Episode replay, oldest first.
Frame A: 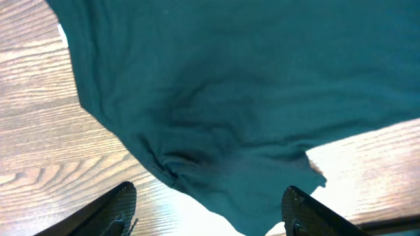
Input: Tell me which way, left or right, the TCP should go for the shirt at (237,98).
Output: right
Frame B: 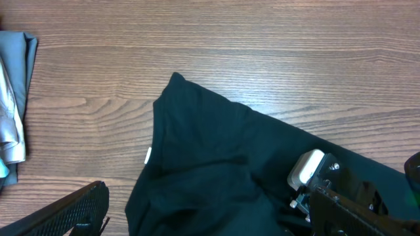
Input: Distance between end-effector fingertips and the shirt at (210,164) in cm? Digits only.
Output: 23.4
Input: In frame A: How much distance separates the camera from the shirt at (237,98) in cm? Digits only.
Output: 27.8
